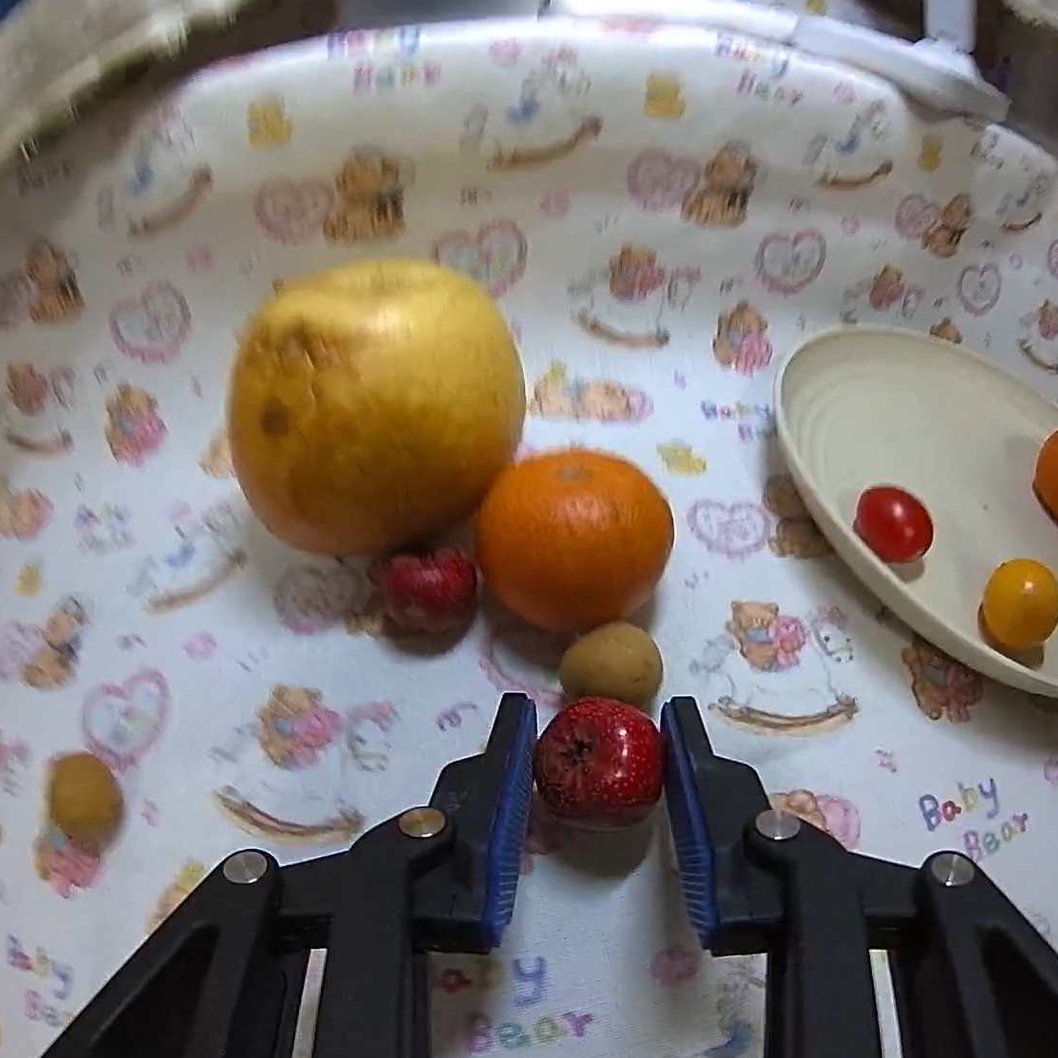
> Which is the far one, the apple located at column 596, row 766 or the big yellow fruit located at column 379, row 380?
big yellow fruit
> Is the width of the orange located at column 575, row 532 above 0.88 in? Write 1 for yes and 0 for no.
1
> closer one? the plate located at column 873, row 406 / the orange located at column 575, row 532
orange
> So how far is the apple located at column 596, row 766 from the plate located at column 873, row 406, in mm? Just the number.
205
